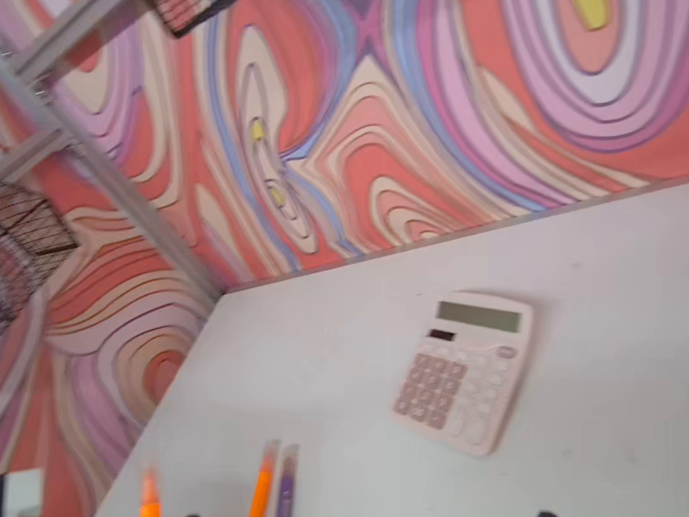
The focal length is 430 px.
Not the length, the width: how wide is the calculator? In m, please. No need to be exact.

Roughly 0.12 meters.

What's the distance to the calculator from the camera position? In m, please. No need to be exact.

0.42 meters.

